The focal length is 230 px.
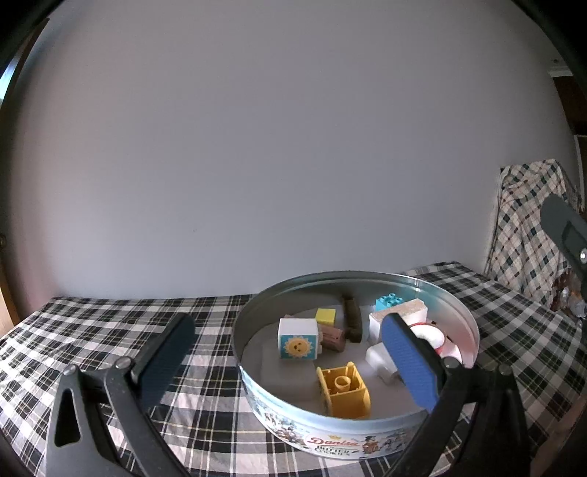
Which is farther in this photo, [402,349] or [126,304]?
[126,304]

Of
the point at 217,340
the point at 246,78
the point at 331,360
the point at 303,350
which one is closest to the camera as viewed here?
the point at 303,350

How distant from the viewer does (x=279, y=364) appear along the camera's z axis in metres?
0.20

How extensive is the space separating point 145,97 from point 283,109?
295 mm

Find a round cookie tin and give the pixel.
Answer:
(257, 382)

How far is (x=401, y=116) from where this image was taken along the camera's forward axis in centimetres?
38.0

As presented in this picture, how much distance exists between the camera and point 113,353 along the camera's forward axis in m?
0.23

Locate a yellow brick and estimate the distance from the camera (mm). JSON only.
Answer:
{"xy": [345, 391], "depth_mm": 151}

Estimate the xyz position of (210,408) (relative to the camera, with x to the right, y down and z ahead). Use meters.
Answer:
(-0.076, 0.156, 0.175)

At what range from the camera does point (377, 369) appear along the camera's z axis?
0.20 m

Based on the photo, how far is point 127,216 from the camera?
377 millimetres

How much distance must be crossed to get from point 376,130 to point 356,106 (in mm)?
64

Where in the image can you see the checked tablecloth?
[92,330]

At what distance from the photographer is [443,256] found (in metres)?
0.48

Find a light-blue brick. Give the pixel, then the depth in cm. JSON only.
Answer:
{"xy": [390, 302], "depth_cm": 26.7}

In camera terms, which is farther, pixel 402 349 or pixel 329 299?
pixel 329 299

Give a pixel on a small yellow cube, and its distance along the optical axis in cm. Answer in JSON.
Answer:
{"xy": [325, 316], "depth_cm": 27.7}

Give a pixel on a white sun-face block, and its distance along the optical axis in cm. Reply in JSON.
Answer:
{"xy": [298, 338], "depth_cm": 20.1}

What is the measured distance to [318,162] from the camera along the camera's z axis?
394 mm

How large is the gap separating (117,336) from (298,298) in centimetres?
31.3

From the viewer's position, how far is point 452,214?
1.498 feet

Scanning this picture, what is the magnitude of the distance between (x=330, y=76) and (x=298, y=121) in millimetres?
131

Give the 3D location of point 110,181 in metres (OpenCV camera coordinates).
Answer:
(-0.376, -0.149, 0.353)
